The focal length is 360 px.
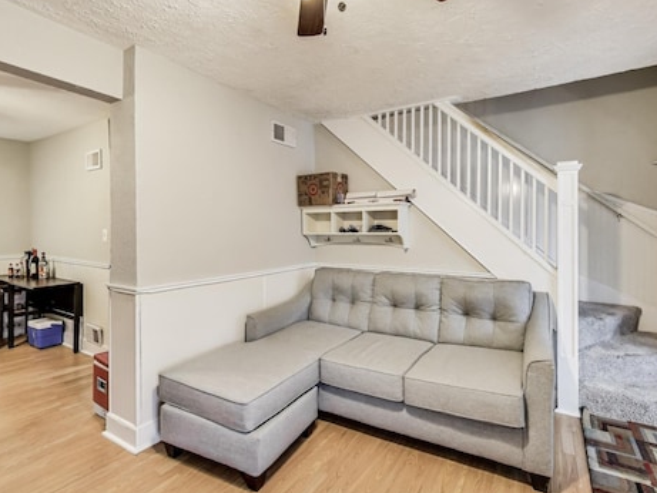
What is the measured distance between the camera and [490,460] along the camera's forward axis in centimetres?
192

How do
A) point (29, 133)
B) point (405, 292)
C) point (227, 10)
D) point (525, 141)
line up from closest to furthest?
point (227, 10) → point (405, 292) → point (525, 141) → point (29, 133)

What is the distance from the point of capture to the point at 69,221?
4184 millimetres

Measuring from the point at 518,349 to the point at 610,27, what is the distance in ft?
6.16

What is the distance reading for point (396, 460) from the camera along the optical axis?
6.47ft

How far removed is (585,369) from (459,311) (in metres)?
0.98

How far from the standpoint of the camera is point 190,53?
7.51ft

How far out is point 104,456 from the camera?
2.08m

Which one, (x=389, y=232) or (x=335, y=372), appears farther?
(x=389, y=232)

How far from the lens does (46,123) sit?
394cm

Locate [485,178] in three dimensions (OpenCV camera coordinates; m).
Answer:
(1.41, -0.59, 3.19)

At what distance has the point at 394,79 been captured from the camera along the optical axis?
259 cm

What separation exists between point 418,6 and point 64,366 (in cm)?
405

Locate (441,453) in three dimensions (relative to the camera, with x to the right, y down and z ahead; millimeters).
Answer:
(668, 1223, 2021)

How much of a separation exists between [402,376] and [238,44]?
6.91ft

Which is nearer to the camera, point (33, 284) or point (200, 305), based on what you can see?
point (200, 305)

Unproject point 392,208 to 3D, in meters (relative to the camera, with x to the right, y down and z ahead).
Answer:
(0.55, -0.31, 3.04)

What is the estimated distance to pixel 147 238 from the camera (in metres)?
2.25

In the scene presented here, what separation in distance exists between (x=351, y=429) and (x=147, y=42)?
2633 millimetres

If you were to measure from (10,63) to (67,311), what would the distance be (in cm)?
309

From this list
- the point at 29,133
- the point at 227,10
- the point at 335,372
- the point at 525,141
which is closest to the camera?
the point at 227,10

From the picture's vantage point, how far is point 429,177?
2.97m

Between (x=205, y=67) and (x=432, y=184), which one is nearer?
(x=205, y=67)
